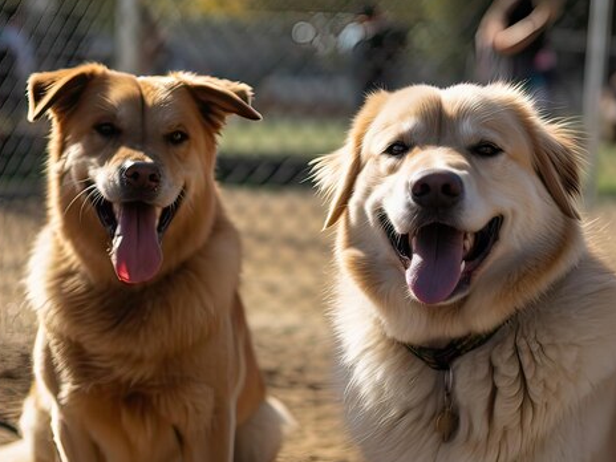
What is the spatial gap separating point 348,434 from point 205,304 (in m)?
0.62

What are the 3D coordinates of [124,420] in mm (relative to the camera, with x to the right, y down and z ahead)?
(-561, 577, 2768)

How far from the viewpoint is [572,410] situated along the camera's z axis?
7.69ft

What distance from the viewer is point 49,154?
3.13 m

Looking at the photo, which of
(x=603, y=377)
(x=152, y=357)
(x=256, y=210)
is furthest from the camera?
(x=256, y=210)

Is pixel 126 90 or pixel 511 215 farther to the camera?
pixel 126 90

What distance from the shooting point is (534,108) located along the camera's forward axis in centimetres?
276

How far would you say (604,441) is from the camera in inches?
92.3

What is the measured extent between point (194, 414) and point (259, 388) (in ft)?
1.97

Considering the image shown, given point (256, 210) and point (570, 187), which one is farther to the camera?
point (256, 210)

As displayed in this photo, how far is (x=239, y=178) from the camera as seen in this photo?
428 inches

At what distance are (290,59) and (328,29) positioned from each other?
3215 millimetres

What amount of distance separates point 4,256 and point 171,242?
11.2ft

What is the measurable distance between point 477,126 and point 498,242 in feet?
1.09

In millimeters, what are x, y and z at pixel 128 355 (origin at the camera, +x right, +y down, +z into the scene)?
(-553, 382, 2791)

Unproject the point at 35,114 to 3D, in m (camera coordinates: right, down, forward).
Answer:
(-0.88, -0.37, 2.91)

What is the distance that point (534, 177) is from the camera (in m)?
2.56

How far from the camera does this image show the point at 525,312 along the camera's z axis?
98.7 inches

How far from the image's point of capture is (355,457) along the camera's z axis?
12.0ft

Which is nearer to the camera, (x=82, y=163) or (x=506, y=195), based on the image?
(x=506, y=195)

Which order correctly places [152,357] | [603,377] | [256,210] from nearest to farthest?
[603,377], [152,357], [256,210]

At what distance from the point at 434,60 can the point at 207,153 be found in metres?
8.75

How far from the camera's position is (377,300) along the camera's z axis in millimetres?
2630
